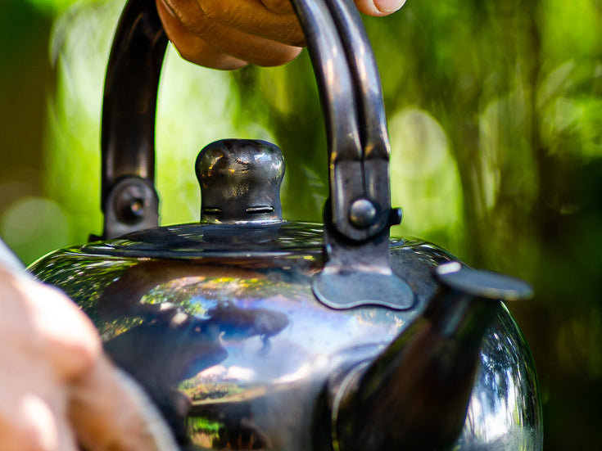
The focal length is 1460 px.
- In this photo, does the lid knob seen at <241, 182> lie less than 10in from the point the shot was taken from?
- no
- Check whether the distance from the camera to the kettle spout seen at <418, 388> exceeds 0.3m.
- yes
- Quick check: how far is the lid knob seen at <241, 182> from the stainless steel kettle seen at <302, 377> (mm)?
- 120mm
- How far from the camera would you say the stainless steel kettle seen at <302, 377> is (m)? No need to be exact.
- 0.52m
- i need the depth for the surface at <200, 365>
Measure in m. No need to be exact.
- 0.53m
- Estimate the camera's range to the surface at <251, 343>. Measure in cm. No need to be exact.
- 53cm
